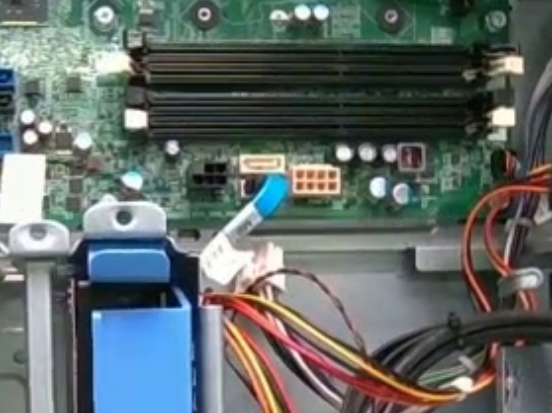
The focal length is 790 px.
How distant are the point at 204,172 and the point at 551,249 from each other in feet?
0.432

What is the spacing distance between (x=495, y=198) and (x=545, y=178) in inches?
0.77

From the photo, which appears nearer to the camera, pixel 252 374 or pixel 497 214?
pixel 252 374

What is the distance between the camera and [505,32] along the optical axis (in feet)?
1.152

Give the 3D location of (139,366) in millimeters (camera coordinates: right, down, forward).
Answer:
(-28, 33, 159)

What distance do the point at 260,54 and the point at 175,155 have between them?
0.052 meters

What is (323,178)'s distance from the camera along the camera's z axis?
314 millimetres

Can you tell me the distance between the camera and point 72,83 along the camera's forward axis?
30.3 centimetres

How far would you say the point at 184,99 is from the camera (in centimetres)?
31.0

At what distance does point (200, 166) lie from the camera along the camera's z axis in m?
0.303

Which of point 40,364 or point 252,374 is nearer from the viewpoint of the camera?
point 40,364

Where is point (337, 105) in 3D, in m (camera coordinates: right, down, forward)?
(0.023, -0.039, 0.326)

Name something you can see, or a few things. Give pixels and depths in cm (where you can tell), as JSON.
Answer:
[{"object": "disk", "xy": [139, 366], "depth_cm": 15.9}, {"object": "cables", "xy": [331, 358]}]

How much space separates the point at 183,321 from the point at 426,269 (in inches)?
7.59

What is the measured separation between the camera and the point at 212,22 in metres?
0.323

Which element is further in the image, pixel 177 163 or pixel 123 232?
pixel 177 163

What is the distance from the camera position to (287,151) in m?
0.323

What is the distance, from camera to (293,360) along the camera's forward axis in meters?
0.295
